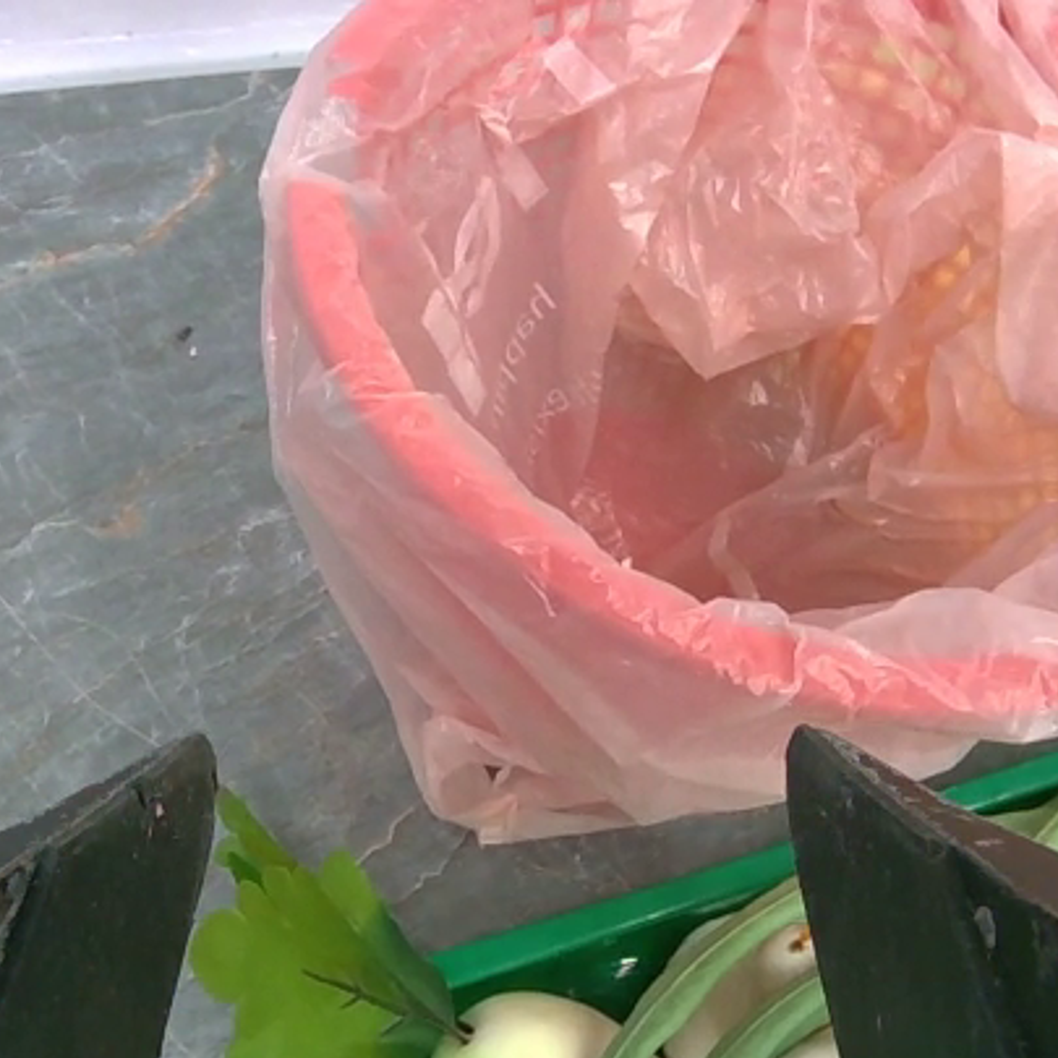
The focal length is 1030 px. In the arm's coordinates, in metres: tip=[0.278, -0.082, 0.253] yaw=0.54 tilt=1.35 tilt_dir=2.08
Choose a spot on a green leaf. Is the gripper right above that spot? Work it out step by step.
Green leaf: at (299, 980)
Where the gripper would land: (436, 964)
Gap right in the image ~ -0.036 m
Gap up in the image ~ -0.011 m
Image right, in the arm's axes = (cos(yaw), sin(yaw)) = (cos(0.54), sin(0.54)) = (0.858, 0.514)
Image up, in the arm's axes = (-sin(yaw), cos(yaw)) = (-0.514, 0.858)
Move = gap right * image right + gap up * image up = -0.036 * (0.858, 0.514) + (-0.011) * (-0.514, 0.858) = (-0.025, -0.028) m
Target = tip + move = (0.278, -0.082) + (-0.025, -0.028) = (0.253, -0.110) m
Length of the move = sqrt((-0.025)**2 + (-0.028)**2) = 0.038 m
Lined up (within 0.02 m)? 0.038 >= 0.02, so no
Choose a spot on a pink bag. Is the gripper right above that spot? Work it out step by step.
Pink bag: at (813, 393)
Where the gripper would land: (436, 964)
Gap right in the image ~ 0.125 m
Gap up in the image ~ 0.186 m
Image right, in the arm's axes = (cos(yaw), sin(yaw)) = (cos(0.54), sin(0.54)) = (0.858, 0.514)
Image up, in the arm's axes = (-sin(yaw), cos(yaw)) = (-0.514, 0.858)
Move = gap right * image right + gap up * image up = 0.125 * (0.858, 0.514) + 0.186 * (-0.514, 0.858) = (0.012, 0.224) m
Target = tip + move = (0.278, -0.082) + (0.012, 0.224) = (0.290, 0.142) m
Length of the move = sqrt(0.012**2 + 0.224**2) = 0.224 m
Lined up (within 0.02 m)? 0.224 >= 0.02, so no
